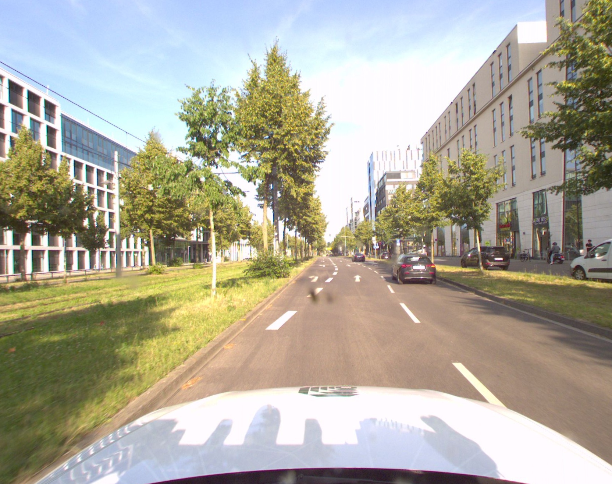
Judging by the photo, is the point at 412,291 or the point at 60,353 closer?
the point at 60,353

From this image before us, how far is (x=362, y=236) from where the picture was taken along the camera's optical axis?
227 feet

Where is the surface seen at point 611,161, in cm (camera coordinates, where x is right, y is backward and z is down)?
(700, -786, -183)

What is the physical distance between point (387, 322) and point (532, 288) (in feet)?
25.2

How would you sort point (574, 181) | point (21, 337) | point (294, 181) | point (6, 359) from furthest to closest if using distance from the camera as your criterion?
point (294, 181)
point (574, 181)
point (21, 337)
point (6, 359)

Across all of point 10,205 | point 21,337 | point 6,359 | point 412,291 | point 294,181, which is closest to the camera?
point 6,359

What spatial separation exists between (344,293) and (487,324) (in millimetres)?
6547

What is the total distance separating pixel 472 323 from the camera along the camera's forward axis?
290 inches

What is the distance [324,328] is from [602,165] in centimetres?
751

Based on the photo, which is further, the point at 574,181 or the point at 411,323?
the point at 574,181

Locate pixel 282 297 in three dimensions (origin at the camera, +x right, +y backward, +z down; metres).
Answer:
(-0.78, -12.46, 1.93)

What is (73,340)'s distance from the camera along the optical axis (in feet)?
20.5

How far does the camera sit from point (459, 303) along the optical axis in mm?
10545

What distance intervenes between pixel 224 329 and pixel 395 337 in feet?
10.3

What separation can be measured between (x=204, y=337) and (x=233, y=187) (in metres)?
5.37

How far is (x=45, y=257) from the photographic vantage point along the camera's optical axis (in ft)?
163

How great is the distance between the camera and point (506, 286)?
42.3 feet

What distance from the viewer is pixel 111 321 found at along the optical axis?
313 inches

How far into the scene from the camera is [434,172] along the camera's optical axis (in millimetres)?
28595

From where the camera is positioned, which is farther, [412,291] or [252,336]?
[412,291]

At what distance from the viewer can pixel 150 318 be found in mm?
8126

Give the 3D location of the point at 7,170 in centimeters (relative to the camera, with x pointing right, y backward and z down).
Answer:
(-2382, -3003, -557)

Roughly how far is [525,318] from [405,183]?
3230 centimetres
